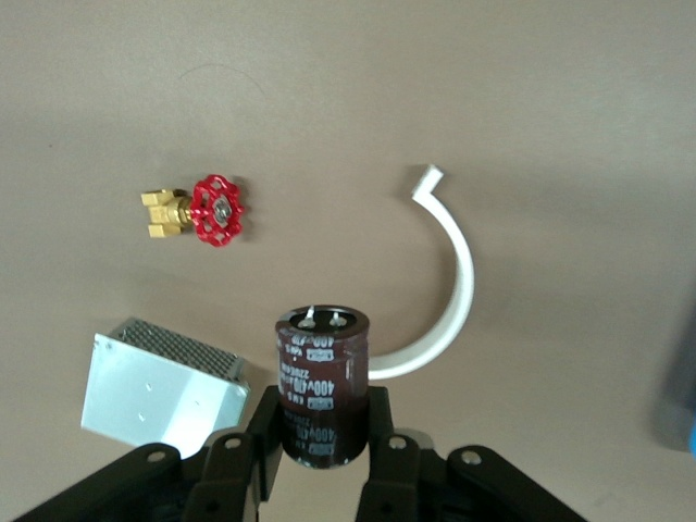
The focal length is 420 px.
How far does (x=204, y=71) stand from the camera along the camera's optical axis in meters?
0.303

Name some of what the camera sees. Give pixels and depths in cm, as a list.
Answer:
- red valve (206, 210): 28.9 cm
- grey metal box (164, 389): 34.4 cm
- electrolytic capacitor (321, 383): 12.2 cm
- white curved strip (464, 287): 31.2 cm

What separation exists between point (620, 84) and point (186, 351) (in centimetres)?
38.5

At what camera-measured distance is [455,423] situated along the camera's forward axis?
37.9cm

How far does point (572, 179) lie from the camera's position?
0.308m

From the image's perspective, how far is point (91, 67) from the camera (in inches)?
12.10

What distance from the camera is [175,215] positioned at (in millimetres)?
309

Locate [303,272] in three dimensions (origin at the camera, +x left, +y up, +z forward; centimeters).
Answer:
(3.9, -0.5, 34.4)

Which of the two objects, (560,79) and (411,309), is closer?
(560,79)

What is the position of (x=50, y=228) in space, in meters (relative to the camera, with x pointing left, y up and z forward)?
(0.251, 0.031, 0.348)

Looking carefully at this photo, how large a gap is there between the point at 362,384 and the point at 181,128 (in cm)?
26.8

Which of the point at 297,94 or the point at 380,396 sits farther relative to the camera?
the point at 297,94

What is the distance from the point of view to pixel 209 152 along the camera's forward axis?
1.050 feet

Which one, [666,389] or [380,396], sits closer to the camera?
[380,396]

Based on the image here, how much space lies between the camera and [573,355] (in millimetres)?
351

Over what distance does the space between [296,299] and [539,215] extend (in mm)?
203

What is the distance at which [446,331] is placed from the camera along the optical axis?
0.325 metres

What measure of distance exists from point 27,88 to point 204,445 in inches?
13.12
